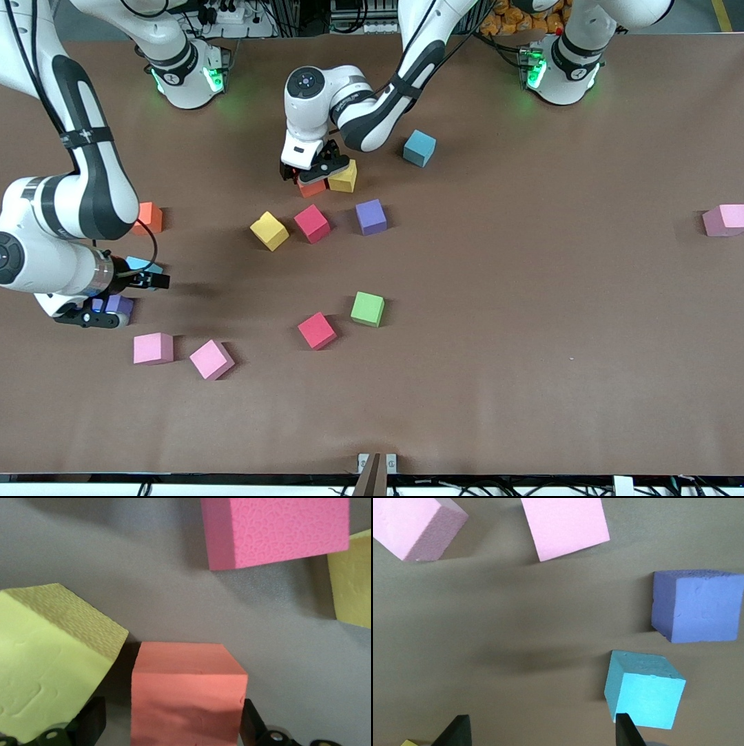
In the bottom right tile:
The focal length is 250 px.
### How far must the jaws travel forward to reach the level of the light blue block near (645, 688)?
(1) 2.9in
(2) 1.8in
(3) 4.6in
1

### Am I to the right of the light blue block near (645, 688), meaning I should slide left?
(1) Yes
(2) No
2

